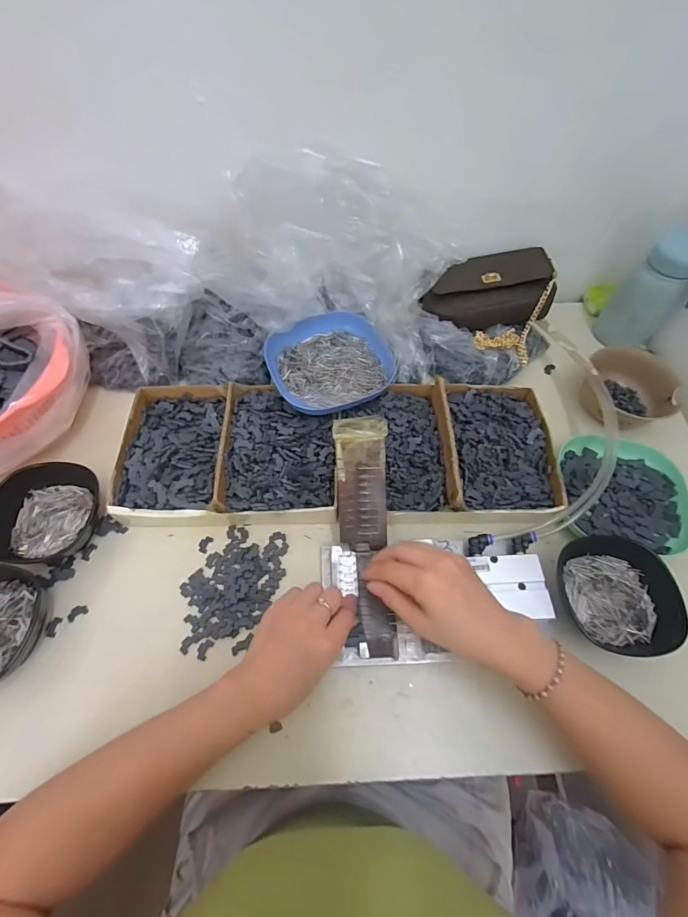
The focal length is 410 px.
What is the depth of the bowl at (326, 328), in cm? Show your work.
Endpoints: (265, 363), (395, 363)
Real span ≈ 15.8 cm
Span in pixels = 395 − 265 = 130 px
Depth = focal length × real span ÷ span in pixels = 410 × 15.8 ÷ 130 = 49.8 cm
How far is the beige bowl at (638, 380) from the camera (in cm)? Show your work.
Endpoints: (580, 387), (678, 387)
Real span ≈ 12.4 cm
Span in pixels = 678 − 580 = 98 px
Depth = focal length × real span ÷ span in pixels = 410 × 12.4 ÷ 98 = 51.9 cm
